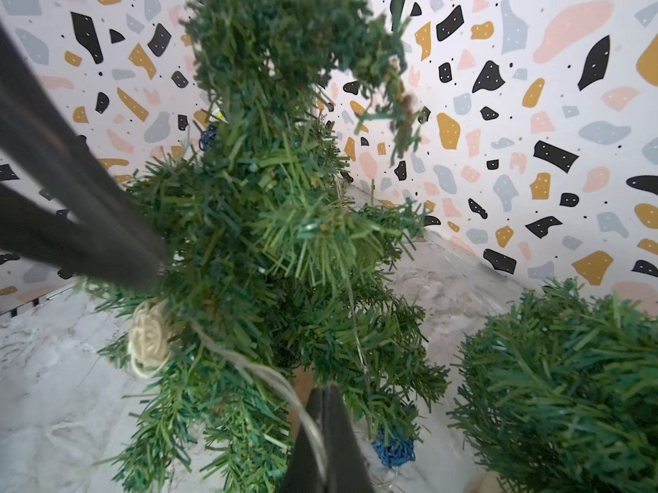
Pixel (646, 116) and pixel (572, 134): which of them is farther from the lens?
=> pixel (572, 134)
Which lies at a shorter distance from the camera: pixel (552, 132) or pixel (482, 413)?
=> pixel (482, 413)
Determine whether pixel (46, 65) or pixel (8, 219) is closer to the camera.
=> pixel (8, 219)
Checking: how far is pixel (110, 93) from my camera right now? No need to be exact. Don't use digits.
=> forty-six centimetres
